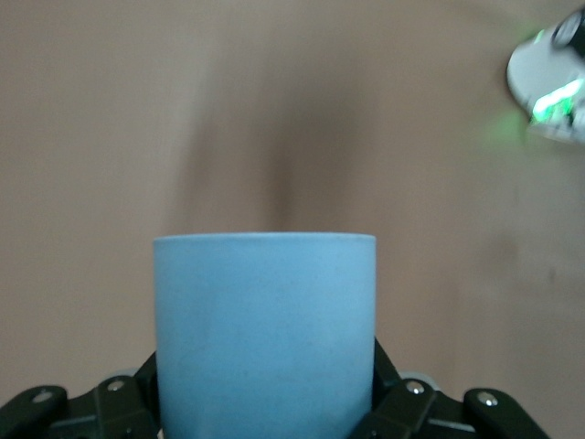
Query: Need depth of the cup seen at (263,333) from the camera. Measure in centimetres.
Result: 10.2 centimetres
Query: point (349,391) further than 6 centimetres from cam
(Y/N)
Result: Y
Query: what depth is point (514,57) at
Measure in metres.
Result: 0.668 metres
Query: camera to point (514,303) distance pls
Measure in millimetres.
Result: 585 millimetres
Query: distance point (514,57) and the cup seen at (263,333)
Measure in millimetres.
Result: 789 millimetres
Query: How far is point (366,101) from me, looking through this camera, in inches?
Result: 23.5 inches
